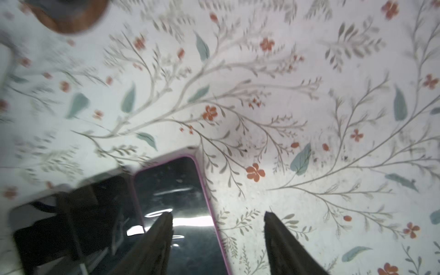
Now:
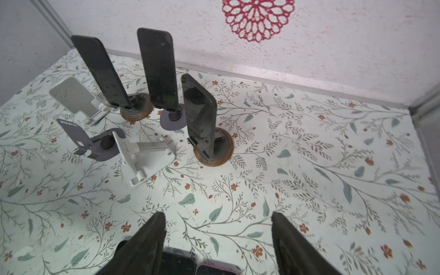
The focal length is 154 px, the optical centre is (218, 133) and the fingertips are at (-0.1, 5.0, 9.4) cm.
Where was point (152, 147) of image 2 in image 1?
out of view
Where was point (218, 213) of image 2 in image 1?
[133, 97]
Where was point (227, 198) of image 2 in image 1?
[137, 67]
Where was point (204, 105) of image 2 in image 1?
out of view
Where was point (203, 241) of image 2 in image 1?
[128, 144]
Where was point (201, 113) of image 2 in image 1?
out of view
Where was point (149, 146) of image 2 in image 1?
out of view
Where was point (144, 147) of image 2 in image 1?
out of view
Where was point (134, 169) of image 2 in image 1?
out of view
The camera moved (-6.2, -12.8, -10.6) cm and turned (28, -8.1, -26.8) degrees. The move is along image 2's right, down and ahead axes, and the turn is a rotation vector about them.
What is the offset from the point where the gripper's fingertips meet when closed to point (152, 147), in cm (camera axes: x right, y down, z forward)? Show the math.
Match in image 1: out of view, so can't triangulate
Depth ≈ 31.5 cm
Right of the camera ≈ -13.6 cm
Down from the camera ≈ 2.7 cm
Offset = (right, down, depth) - fingertips = (-13.6, 2.7, 31.5) - (-0.1, 5.0, 9.4) = (-13.5, -2.3, 22.1) cm
Would closing now pinch that exact spot? no
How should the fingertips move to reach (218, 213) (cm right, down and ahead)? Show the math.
Match in image 1: (133, 97)
Lens distortion: small, but non-square pixels can throw off triangulation
Depth ≈ 29.3 cm
Right of the camera ≈ 0.0 cm
Down from the camera ≈ 14.3 cm
Offset = (right, down, depth) - fingertips = (0.0, 14.3, 29.3) - (-0.1, 5.0, 9.4) = (0.1, 9.3, 19.9) cm
Would closing now pinch that exact spot? no
